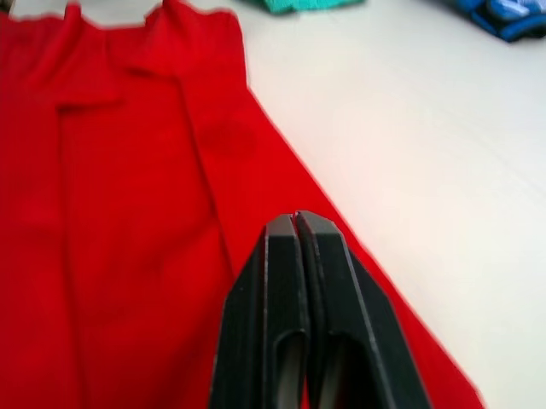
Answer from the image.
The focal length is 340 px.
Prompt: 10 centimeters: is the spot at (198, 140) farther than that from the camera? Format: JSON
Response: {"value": true}

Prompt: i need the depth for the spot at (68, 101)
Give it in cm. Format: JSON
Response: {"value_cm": 25.1}

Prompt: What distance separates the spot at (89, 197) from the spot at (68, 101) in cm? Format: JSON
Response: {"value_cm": 10.4}

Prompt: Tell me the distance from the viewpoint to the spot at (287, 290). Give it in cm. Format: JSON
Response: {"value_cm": 6.1}

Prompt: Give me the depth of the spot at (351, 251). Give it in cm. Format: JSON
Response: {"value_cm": 7.1}

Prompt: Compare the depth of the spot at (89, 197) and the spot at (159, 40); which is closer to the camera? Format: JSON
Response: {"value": "spot at (89, 197)"}

